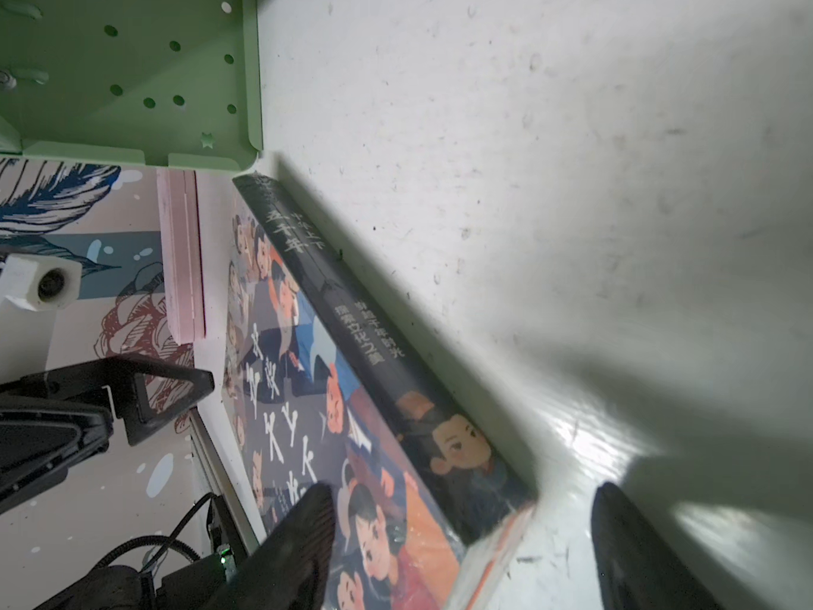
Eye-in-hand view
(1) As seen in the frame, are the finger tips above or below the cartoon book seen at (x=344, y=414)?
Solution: below
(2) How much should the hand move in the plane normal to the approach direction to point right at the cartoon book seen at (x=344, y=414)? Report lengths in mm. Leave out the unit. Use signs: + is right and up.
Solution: [-42, -22]
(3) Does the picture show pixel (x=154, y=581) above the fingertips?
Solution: no
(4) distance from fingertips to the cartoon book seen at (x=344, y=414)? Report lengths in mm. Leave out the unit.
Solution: 67
